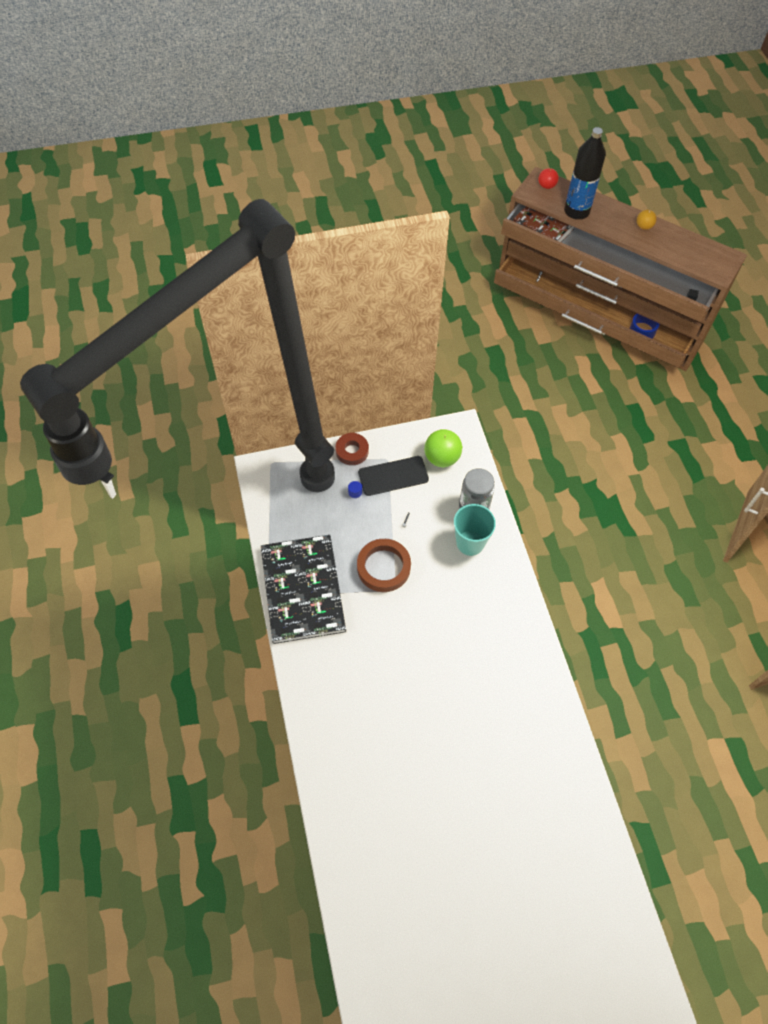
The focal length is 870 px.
Tell me the distance from the viewpoint to pixel column 53, row 302. Give it in metres. Format: JSON
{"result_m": 3.28}
Give me the range from the camera to the jar at column 477, row 488. Give it in metres. Format: JSON
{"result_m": 1.70}
What's the range from the camera to the phone at column 393, row 475 in metres? Format: JSON
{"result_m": 1.83}
Now find how far the book at column 302, row 589 is from the phone at column 393, row 475. Give it in metres. Format: JSON
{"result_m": 0.32}
If you stretched a string from the jar at column 477, row 488 straight to pixel column 197, row 502, how long would it be in metres? Format: JSON
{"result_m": 1.41}
What's the distance from my viewpoint to pixel column 318, row 582 in metres? Format: JSON
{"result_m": 1.70}
Estimate the camera's range to the book at column 302, row 589. Give it in metres. Format: JSON
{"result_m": 1.69}
